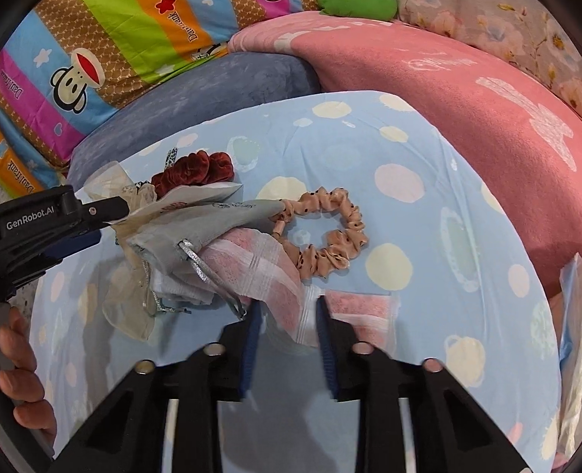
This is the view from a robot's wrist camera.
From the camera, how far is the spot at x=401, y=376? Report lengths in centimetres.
Its depth is about 6.5cm.
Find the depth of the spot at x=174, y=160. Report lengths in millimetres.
262mm.
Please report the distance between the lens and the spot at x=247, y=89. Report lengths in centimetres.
Its depth is about 45.9cm.
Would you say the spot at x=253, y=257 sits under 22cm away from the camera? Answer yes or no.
yes
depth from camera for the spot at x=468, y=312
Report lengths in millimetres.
It's 123mm away.
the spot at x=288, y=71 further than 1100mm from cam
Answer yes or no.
no
